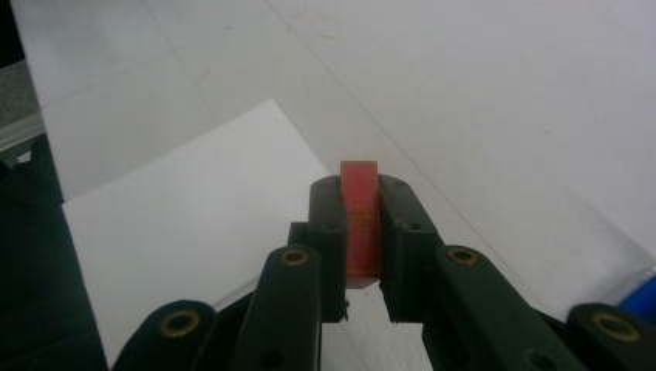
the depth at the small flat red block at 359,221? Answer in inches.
3.7
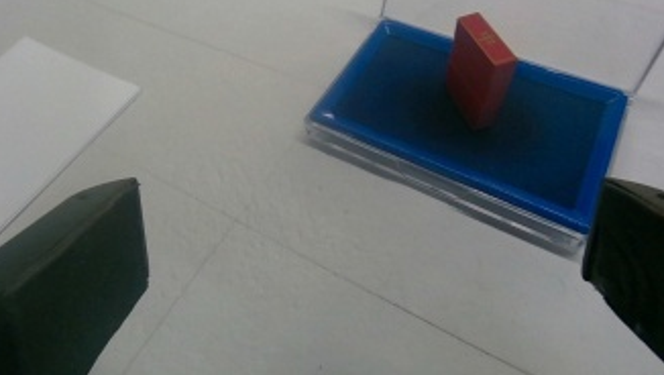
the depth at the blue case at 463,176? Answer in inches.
7.7
